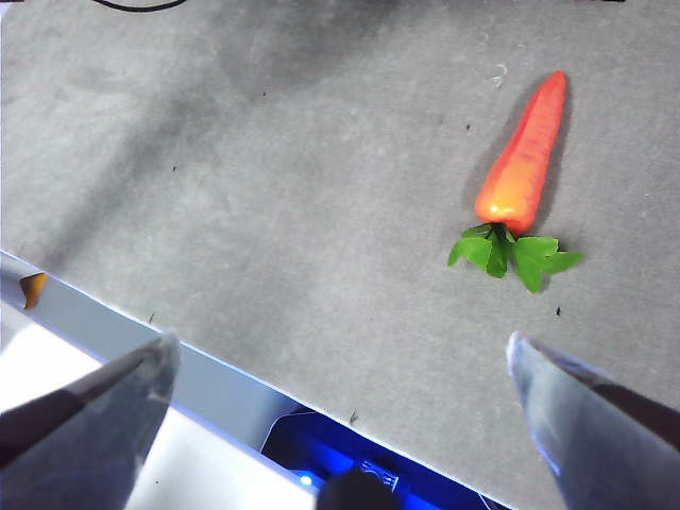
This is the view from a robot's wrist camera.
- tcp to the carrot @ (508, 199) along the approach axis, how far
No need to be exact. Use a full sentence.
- The approach depth from the fingertips to the carrot @ (508, 199) is about 20 centimeters.
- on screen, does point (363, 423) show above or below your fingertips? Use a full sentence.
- In the photo, point (363, 423) is below the fingertips.
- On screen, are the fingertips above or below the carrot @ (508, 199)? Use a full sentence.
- In the picture, the fingertips are below the carrot @ (508, 199).
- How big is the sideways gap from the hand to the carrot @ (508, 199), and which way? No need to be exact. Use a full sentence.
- Measured left/right from the fingertips, the carrot @ (508, 199) sits 11 centimeters to the right.
